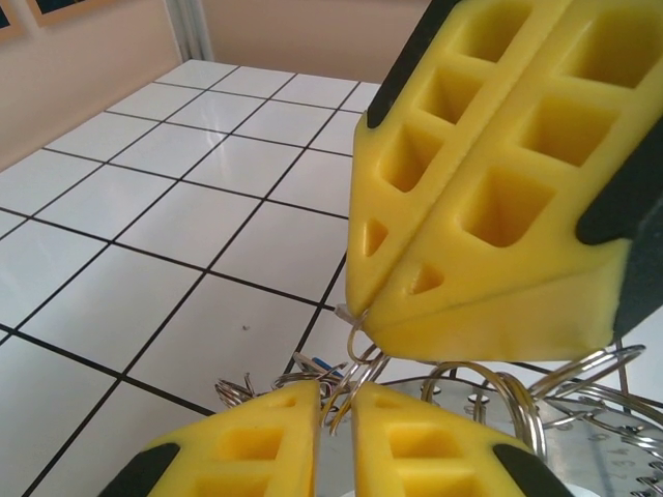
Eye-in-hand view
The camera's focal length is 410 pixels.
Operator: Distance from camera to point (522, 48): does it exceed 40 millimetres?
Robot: Yep.
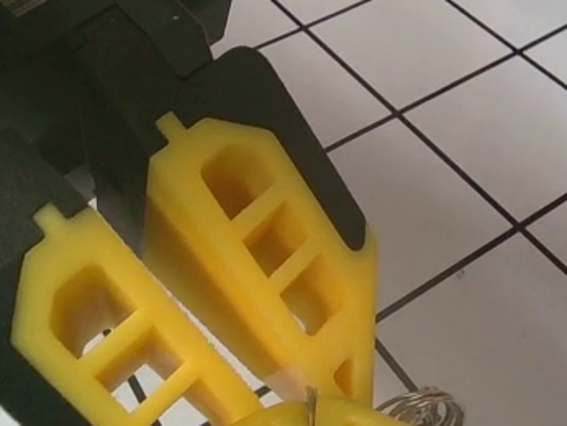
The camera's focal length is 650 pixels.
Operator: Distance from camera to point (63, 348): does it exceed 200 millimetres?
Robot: Nope.
